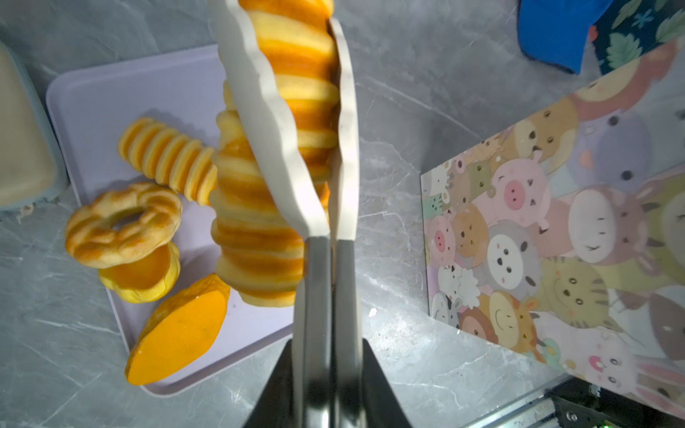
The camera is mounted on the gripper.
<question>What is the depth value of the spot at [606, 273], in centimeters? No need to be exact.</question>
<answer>16 cm.</answer>
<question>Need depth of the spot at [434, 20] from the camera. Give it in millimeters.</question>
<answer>Somewhere near 433 mm.</answer>
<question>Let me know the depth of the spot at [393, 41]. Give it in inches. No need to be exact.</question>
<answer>It's 16 in away.</answer>
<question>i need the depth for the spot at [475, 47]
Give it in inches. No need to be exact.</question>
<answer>18 in or so.</answer>
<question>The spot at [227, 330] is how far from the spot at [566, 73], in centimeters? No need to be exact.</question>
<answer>Somewhere around 76 cm.</answer>
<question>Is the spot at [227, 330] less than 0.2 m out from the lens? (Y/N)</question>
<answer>N.</answer>
